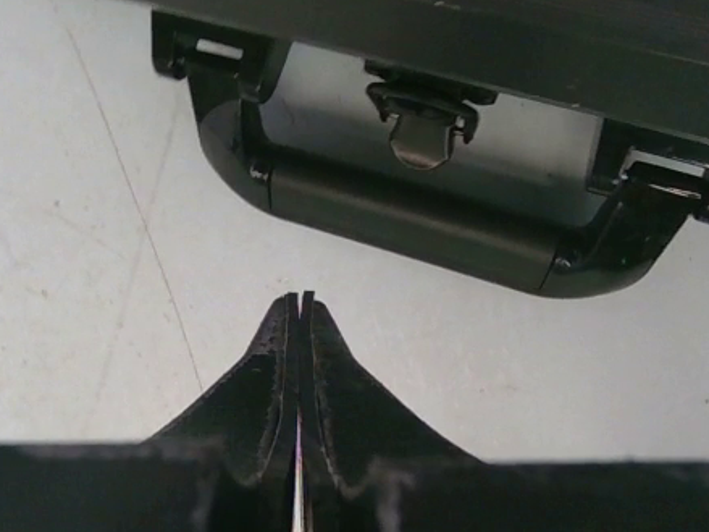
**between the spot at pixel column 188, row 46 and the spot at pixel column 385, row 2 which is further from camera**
the spot at pixel column 188, row 46

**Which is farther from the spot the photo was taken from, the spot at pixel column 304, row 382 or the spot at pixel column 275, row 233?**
the spot at pixel column 275, row 233

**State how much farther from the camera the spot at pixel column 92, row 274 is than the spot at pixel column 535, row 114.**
2.1 inches

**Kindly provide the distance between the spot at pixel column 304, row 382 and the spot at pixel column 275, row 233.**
5.8 inches

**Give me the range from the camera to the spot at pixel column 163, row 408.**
10.6 inches

